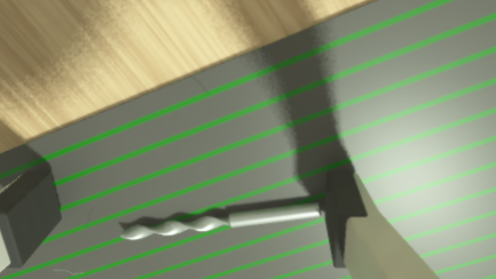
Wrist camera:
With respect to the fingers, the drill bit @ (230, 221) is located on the right.
